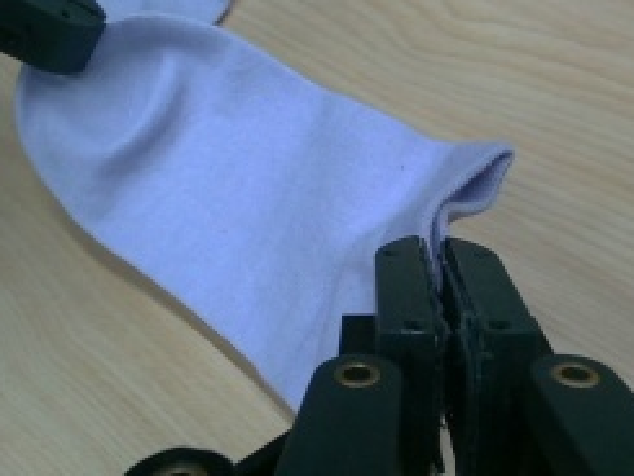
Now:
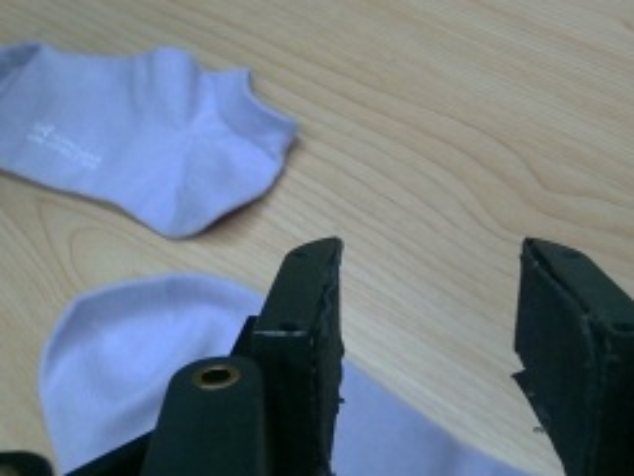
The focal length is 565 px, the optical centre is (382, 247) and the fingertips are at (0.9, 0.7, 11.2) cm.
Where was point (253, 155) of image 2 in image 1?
out of view
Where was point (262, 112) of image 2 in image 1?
out of view
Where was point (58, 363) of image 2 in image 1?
[34, 113]
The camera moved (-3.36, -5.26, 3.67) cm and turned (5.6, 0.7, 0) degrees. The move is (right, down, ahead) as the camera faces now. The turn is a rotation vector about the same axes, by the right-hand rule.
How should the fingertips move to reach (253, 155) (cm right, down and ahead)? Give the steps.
In image 1: out of view, so can't triangulate
Depth by eye ≈ 23.1 cm
Right of the camera = (x - centre x) * depth / focal length = (253 - 382) * 23.1 / 565 = -5.3 cm
Down from the camera = (y - centre y) * depth / focal length = (155 - 247) * 23.1 / 565 = -3.8 cm
Offset = (right, down, depth) - fingertips = (-5.3, -3.8, 23.1) - (0.9, 0.7, 11.2) = (-6.2, -4.5, 11.9) cm
Between the fingers? no
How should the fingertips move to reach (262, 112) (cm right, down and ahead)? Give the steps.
In image 1: out of view, so can't triangulate
Depth by eye ≈ 23.6 cm
Right of the camera = (x - centre x) * depth / focal length = (262 - 382) * 23.6 / 565 = -5.0 cm
Down from the camera = (y - centre y) * depth / focal length = (112 - 247) * 23.6 / 565 = -5.6 cm
Offset = (right, down, depth) - fingertips = (-5.0, -5.6, 23.6) - (0.9, 0.7, 11.2) = (-5.9, -6.3, 12.4) cm
Between the fingers? no
